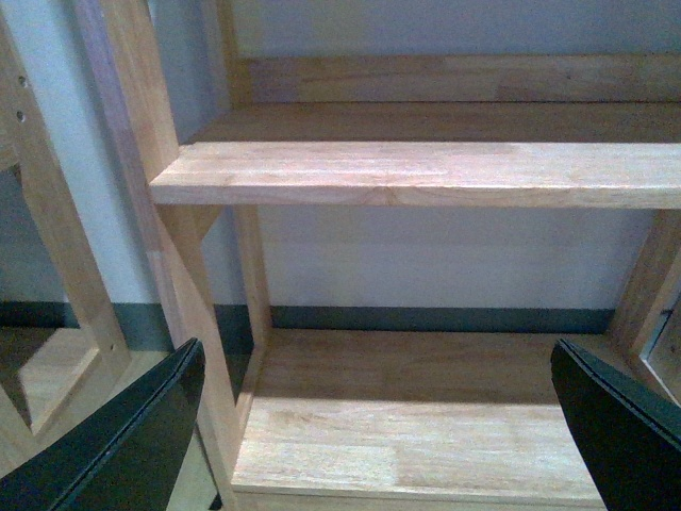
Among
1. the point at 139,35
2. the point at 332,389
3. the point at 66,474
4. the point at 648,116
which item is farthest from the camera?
the point at 332,389

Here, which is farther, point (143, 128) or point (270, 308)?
point (270, 308)

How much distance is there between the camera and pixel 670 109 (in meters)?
0.498

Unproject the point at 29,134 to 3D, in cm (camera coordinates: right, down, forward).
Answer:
(-43.1, -17.4, 58.2)

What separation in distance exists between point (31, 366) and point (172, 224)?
23.81 inches

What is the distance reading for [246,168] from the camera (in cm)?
34.9

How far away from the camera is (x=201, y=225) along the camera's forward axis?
41.5 centimetres

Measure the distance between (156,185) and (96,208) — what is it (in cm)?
45.8

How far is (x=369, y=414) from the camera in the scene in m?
0.626

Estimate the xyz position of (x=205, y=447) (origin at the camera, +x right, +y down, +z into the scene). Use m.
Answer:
(-0.162, 0.228, 0.511)

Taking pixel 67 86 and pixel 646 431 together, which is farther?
pixel 67 86

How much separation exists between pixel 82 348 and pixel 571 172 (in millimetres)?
839

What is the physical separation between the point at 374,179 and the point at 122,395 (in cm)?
26.7

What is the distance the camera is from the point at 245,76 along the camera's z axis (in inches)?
21.64

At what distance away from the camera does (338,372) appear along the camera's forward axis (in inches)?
27.46

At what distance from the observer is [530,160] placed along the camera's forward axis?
14.04 inches

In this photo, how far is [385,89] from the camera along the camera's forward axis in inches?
21.66
